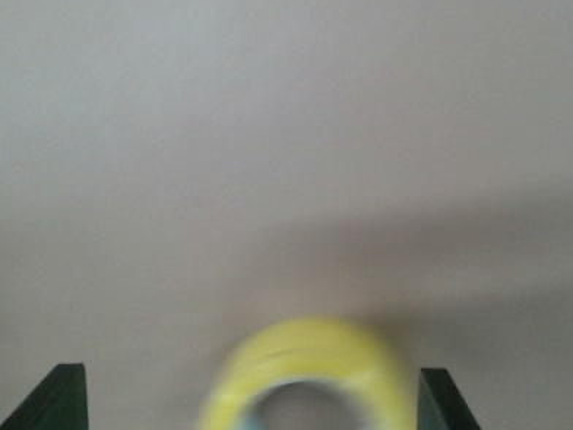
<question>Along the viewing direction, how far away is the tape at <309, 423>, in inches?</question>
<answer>13.5 inches</answer>
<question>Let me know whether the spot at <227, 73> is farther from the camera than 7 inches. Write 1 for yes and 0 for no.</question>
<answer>1</answer>
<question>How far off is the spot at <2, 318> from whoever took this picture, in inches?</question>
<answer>14.1 inches</answer>
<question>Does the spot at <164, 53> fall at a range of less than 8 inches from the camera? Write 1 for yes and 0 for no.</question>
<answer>0</answer>
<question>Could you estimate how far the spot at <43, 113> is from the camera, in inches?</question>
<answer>13.3 inches</answer>
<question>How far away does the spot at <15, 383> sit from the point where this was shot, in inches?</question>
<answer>14.3 inches</answer>
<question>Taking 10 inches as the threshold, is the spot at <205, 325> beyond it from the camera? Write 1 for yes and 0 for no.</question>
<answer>1</answer>
